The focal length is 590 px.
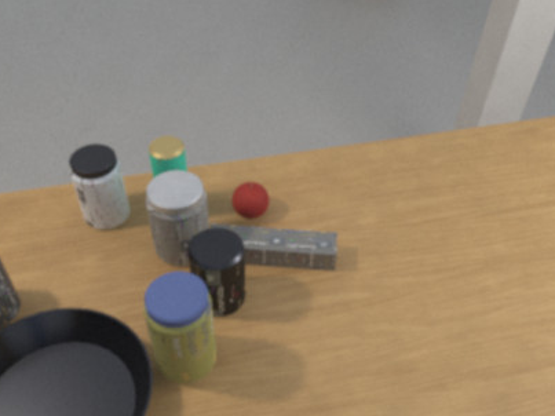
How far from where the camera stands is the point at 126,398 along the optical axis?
0.715 m

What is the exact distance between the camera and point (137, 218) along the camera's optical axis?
942 millimetres

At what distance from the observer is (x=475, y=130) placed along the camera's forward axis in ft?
3.706

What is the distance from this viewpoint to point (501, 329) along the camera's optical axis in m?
0.807

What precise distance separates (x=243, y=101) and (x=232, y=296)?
5.418 ft

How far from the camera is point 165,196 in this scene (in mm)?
802

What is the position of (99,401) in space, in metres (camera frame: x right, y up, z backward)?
(-0.220, -0.239, -0.711)

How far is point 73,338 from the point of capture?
76.9 cm

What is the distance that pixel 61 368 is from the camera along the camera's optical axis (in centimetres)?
74.2

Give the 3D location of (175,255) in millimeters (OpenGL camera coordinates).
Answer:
(-149, -69, -851)

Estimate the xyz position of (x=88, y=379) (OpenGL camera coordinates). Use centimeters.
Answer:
(-24.0, -21.8, -73.2)

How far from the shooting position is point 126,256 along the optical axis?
88.4 cm

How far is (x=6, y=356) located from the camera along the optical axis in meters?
0.737
